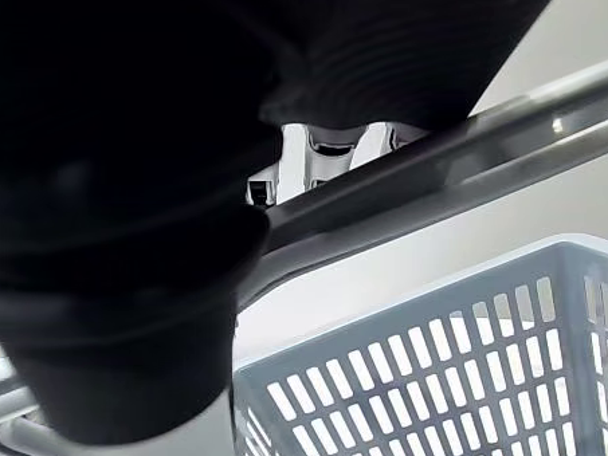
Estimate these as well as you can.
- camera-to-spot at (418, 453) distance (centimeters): 31
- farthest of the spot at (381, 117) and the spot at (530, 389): spot at (530, 389)
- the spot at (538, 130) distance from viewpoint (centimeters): 11
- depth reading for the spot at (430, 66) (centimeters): 8
